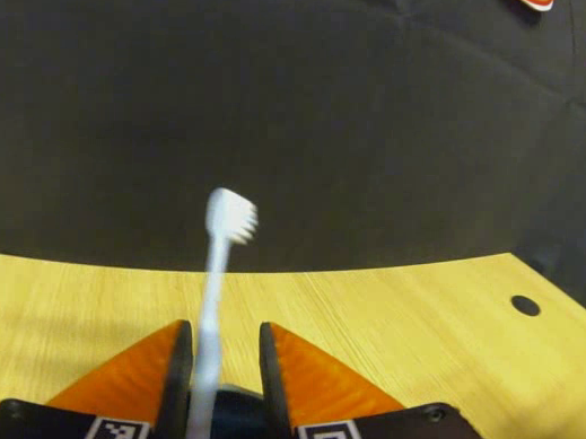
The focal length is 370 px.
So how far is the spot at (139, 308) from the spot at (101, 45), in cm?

27.2 cm

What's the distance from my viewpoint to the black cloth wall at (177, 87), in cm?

25.6 cm

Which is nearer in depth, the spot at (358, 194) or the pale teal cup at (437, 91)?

not visible

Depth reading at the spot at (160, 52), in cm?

23.3 cm

